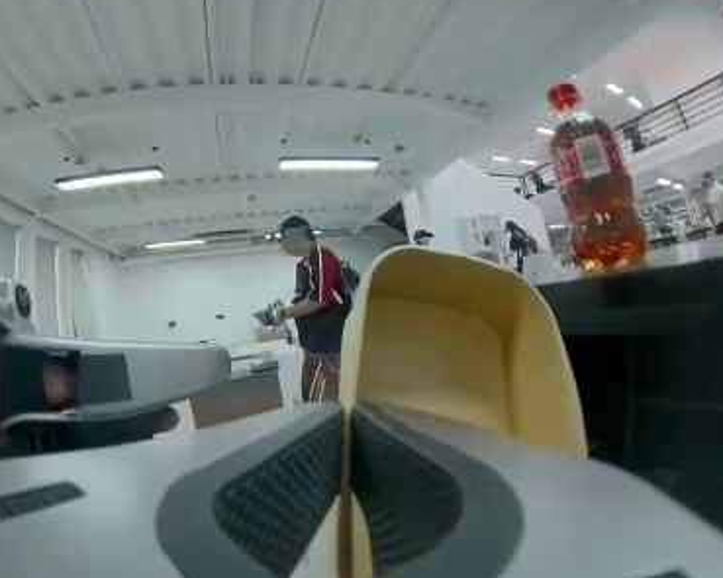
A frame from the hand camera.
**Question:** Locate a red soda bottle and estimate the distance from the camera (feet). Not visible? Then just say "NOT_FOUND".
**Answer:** (598, 187), 0.6 feet

